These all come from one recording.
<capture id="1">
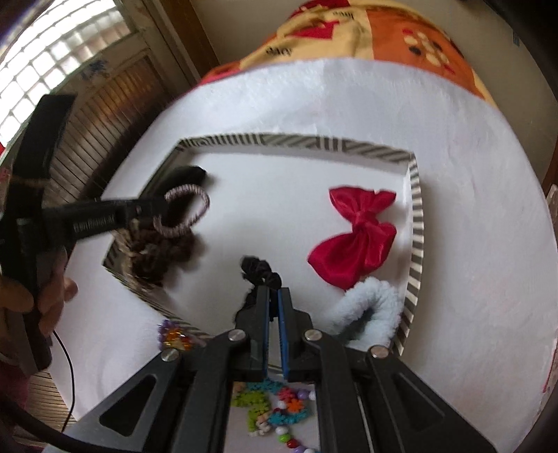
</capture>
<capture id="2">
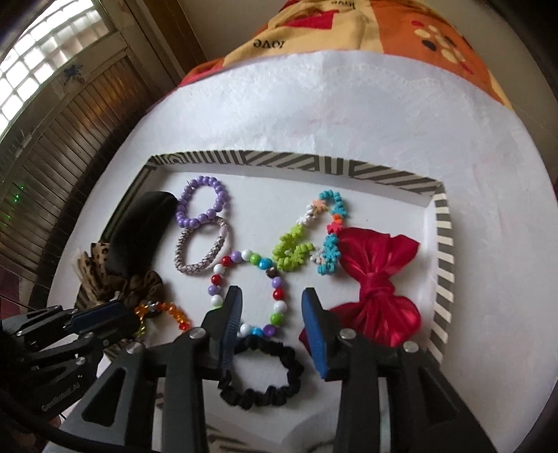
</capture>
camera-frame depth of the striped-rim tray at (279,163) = 19 centimetres
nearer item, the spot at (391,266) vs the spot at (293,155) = the spot at (391,266)
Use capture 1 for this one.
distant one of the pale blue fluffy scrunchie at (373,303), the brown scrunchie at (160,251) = the brown scrunchie
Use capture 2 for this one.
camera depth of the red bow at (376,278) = 12 centimetres
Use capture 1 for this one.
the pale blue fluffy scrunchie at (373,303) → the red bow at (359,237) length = 7 centimetres
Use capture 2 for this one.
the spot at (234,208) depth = 20 centimetres
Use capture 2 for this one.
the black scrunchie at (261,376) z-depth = 13 centimetres
